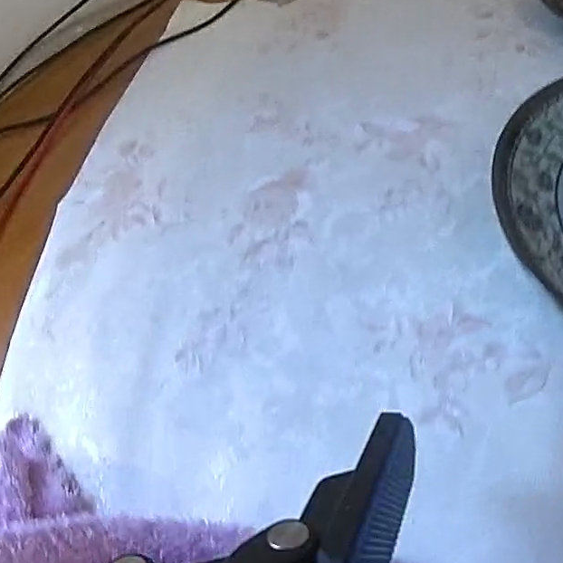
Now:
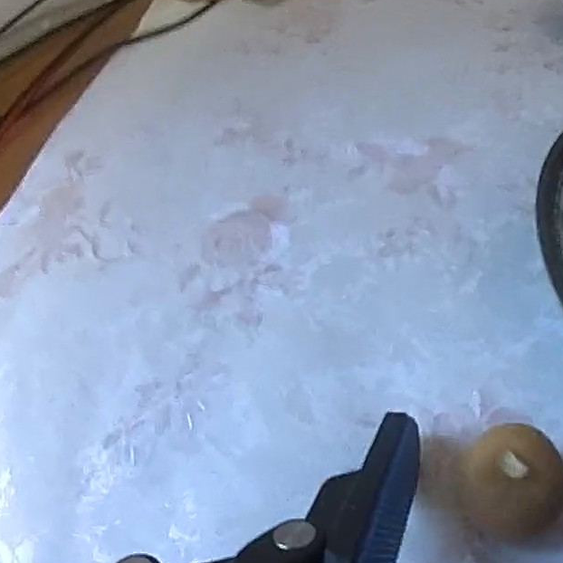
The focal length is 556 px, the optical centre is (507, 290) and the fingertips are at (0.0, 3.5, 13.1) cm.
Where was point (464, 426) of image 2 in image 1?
[440, 329]
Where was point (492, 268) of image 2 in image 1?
[465, 215]
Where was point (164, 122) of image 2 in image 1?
[202, 114]
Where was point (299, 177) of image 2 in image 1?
[317, 153]
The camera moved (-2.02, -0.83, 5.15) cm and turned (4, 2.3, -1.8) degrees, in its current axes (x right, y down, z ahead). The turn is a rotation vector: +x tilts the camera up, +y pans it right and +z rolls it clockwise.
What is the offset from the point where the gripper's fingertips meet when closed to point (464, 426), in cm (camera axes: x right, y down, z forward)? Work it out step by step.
Match in image 1: (440, 329)
Lens distortion: small
Without the rotation = (440, 329) rotated by (-4, -2.3, 1.8) degrees = (415, 366)
Disparity in y = 366 - 426 = -60 px
Pixels from centre = 366 - 290 = 76 px
Depth = (focal length · move down - pixels from centre · move ahead) / disparity = (556 · (-0.83) - 76 · 5.15) / (-60) = (-461.48 - 391.4) / (-60) = -852.88 / (-60) = 14.2 cm
Right of the camera = (x - centre x) · depth / focal length = (464 - 507) · 14.2 / 556 = -1.1 cm
Down from the camera = (y - centre y) · depth / focal length = (426 - 290) · 14.2 / 556 = 3.5 cm
Offset = (right, down, depth) - fingertips = (-1.1, 3.5, 14.2) - (0.0, 3.5, 13.1) = (-1.1, 0.0, 1.1) cm
Between the fingers? maybe
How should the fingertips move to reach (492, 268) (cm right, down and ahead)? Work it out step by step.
Match in image 1: (465, 215)
Lens distortion: small
Without the rotation = (465, 215) rotated by (-4, -2.3, 1.8) degrees = (445, 252)
Disparity in x = 445 - 492 = -47 px
Pixels from centre = 445 - 507 = -62 px
Depth = (focal length · move right - pixels from centre · move ahead) / disparity = (556 · (-2.02) - (-62) · 5.15) / (-47) = (-1123.12 - (-319.3)) / (-47) = -803.82 / (-47) = 17.1 cm
Right of the camera = (x - centre x) · depth / focal length = (492 - 507) · 17.1 / 556 = -0.5 cm
Down from the camera = (y - centre y) · depth / focal length = (268 - 290) · 17.1 / 556 = -0.7 cm
Offset = (right, down, depth) - fingertips = (-0.5, -0.7, 17.1) - (0.0, 3.5, 13.1) = (-0.5, -4.2, 4.0) cm
Between the fingers? no
